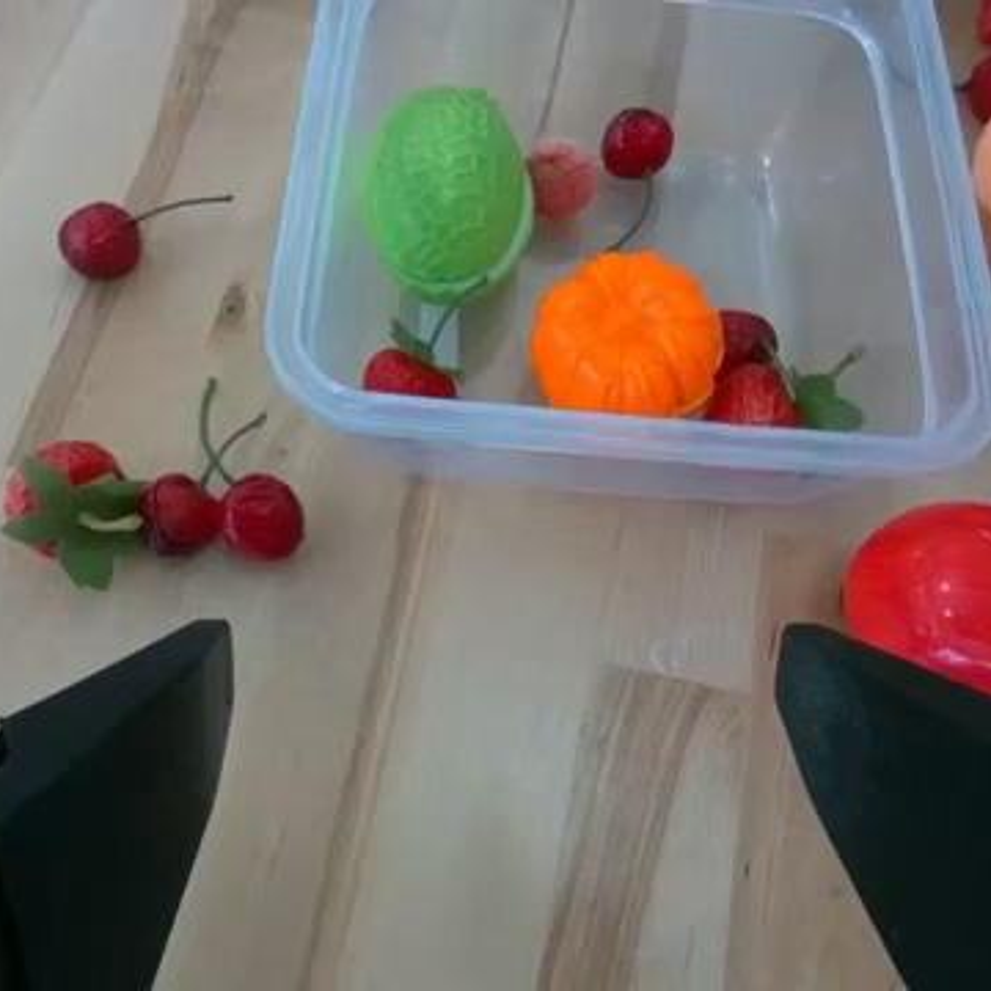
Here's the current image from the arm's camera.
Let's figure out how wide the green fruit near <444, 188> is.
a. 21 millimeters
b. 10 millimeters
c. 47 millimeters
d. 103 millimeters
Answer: c. 47 millimeters
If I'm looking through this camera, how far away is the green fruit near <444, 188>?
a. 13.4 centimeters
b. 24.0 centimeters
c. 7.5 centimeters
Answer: b. 24.0 centimeters
